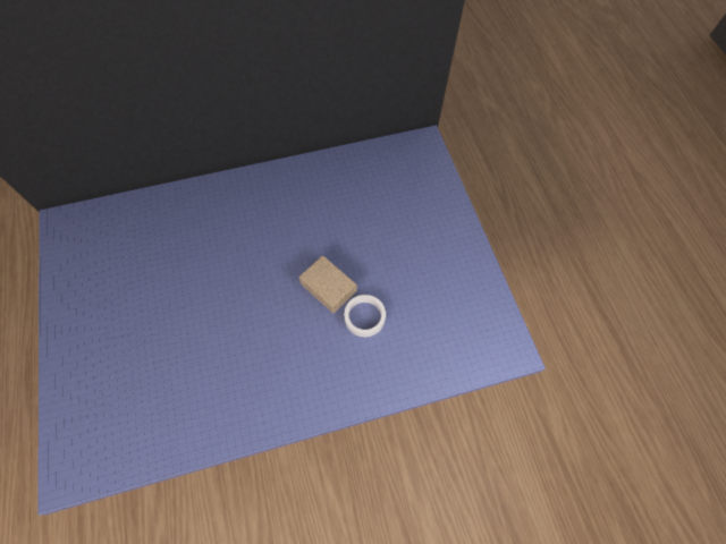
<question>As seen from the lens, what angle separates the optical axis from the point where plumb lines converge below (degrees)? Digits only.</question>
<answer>26</answer>
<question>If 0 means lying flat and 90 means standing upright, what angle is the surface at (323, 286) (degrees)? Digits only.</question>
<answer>0</answer>
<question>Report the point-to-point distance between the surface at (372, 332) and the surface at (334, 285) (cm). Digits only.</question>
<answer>14</answer>
